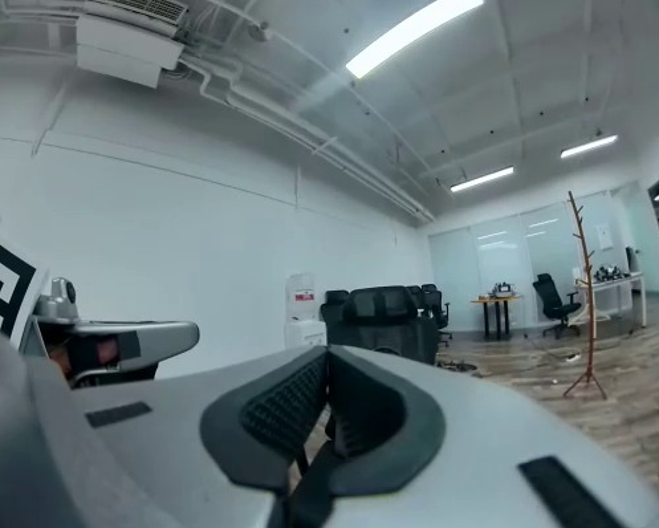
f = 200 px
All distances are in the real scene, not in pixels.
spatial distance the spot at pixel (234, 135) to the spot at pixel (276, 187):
0.7 m
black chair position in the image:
(382, 317)
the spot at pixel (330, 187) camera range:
2.7 m
